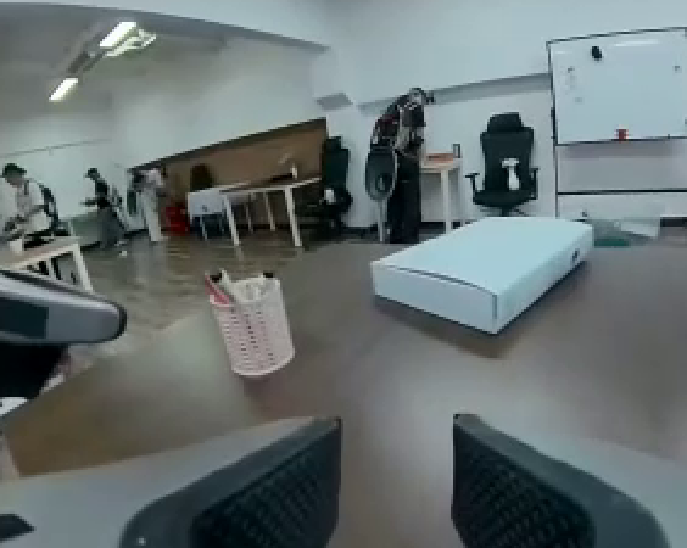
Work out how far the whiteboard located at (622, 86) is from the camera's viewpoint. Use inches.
87.4 inches
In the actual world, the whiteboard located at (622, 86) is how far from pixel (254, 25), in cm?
312.0 centimetres
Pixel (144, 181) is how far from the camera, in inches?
219.8 inches
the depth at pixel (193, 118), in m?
5.435 metres
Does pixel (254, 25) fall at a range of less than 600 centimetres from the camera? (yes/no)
yes
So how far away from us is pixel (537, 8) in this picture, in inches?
97.1 inches
